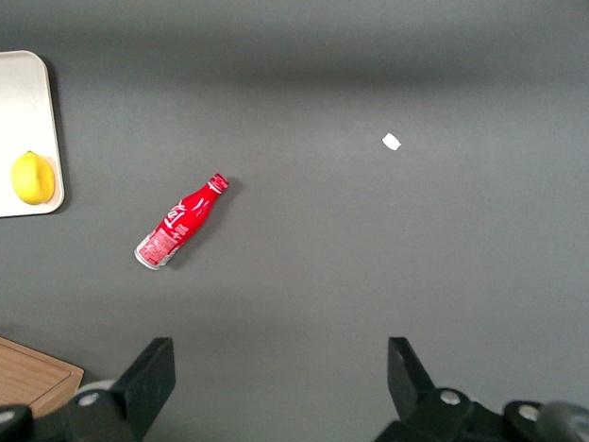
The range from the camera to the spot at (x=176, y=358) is 645 mm.
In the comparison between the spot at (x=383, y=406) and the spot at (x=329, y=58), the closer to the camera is the spot at (x=329, y=58).
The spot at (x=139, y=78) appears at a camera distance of 567 mm.
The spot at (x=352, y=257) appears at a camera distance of 597 mm.
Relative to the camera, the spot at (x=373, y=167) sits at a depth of 579 mm.
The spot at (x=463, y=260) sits 596 mm from the camera.
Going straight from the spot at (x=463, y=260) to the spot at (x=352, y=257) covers 178 mm.
